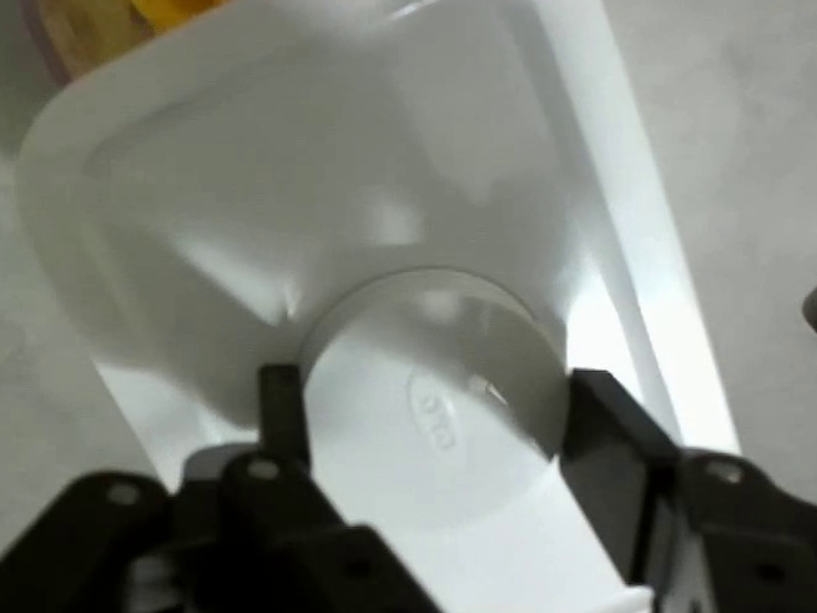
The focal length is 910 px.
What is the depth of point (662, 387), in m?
0.176
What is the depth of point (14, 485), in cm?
45.3
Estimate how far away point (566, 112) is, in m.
0.155
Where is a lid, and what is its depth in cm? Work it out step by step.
Pixel: (372, 129)
Edges: (143, 442), (659, 189)
Span in the image = √((659 - 143)² + (442 - 189)²) = 575 px
Actual span ≈ 10.7 cm
Distance = focal length · actual span / span in the image = 910 · 10.7 / 575 = 16.9 cm
